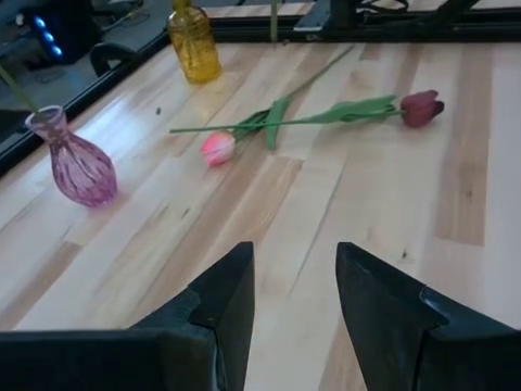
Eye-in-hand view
In reality, the loose pink tulip at x=218, y=147 is 4.2 cm wide.
Edge to edge, the dark red tulip at x=420, y=106 spans 4.6 cm.
From the lens, the loose pink tulip at x=218, y=147 is about 39.6 cm away.
The dark red tulip at x=420, y=106 sits 38.0 cm from the camera.
